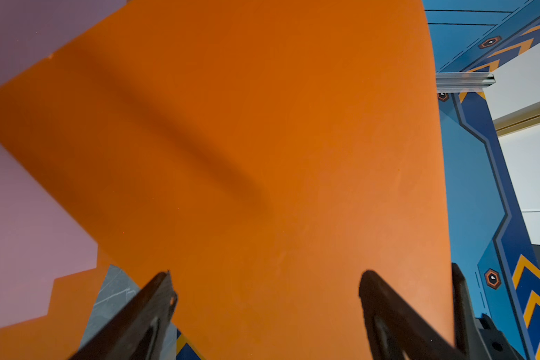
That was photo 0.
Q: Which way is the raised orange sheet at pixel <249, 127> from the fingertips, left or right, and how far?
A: left: 1.2 centimetres
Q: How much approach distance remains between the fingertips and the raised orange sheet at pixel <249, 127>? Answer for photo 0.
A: around 7.4 centimetres
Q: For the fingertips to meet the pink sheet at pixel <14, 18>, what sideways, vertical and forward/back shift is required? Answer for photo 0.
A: left: 16.2 centimetres, up: 9.2 centimetres, forward: 10.7 centimetres
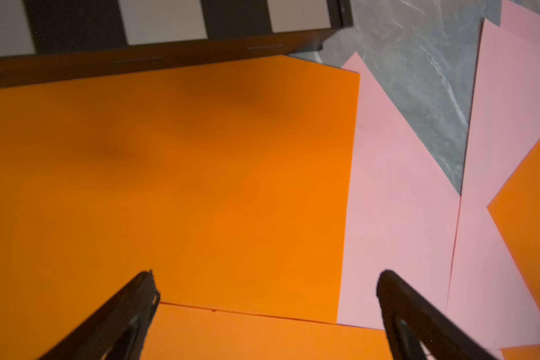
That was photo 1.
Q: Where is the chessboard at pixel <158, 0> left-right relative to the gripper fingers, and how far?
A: left: 5.1 centimetres
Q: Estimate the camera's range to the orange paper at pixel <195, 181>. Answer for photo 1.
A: around 15.0 centimetres
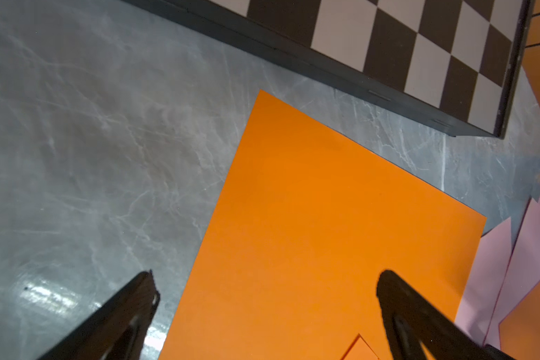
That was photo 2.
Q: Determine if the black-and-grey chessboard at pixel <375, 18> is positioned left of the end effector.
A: no
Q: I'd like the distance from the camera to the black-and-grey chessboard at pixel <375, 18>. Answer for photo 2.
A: around 13.0 centimetres
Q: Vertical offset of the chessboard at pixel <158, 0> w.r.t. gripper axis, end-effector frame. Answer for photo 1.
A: up: 9.8 centimetres
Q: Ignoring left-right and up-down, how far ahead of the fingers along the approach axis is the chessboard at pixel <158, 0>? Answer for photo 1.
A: around 6.4 centimetres
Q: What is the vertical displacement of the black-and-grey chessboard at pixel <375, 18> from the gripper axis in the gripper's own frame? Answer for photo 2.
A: up: 9.1 centimetres
